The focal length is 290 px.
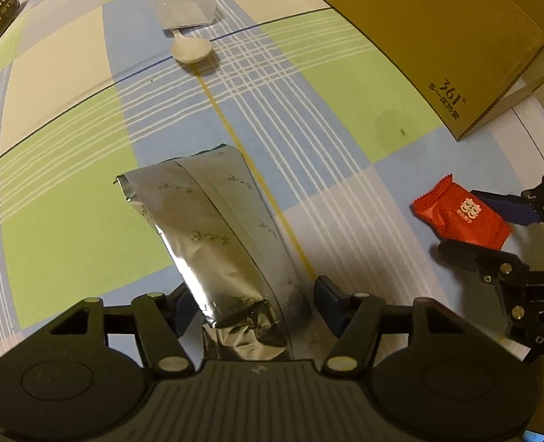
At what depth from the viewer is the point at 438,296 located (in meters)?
0.168

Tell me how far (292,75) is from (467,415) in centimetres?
23.6

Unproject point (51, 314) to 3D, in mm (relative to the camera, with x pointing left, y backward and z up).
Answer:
(155, -152, -68)

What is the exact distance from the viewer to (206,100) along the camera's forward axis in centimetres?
20.3

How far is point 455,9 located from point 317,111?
13.6 centimetres

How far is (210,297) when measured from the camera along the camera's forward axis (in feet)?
0.325

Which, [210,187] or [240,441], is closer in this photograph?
[240,441]

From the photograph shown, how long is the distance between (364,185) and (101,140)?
200mm

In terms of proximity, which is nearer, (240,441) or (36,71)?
(240,441)

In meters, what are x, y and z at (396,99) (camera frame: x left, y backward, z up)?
(-0.106, -0.212, 0.101)

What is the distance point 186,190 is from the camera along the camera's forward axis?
4.70 inches

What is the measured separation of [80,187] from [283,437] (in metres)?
0.211

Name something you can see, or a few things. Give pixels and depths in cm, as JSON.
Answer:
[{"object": "silver foil pouch", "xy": [210, 232], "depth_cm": 11.1}]

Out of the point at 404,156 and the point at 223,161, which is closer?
the point at 223,161

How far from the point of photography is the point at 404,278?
0.171m

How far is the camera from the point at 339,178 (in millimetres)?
189

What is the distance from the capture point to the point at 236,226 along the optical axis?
120 mm

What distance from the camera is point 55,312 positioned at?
0.502 feet
